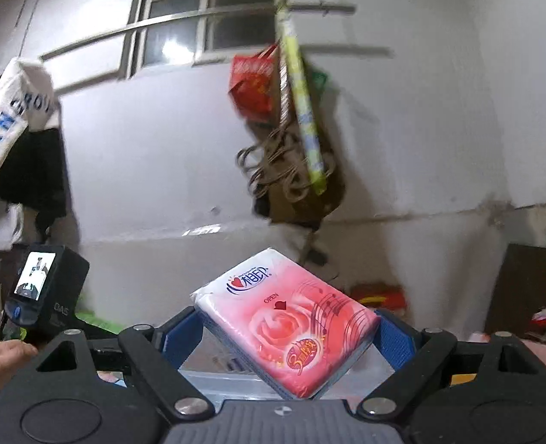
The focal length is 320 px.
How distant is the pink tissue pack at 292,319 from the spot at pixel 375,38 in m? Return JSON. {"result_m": 1.373}
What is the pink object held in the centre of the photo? It is a small packet with a glossy wrapper, which appears to be a pack of tissues.
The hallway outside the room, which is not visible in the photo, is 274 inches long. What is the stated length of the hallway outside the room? 274 inches
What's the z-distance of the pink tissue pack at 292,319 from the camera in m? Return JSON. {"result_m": 0.119}
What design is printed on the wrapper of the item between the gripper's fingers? Pink roses
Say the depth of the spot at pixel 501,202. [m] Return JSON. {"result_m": 1.095}
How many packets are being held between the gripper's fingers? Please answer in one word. One
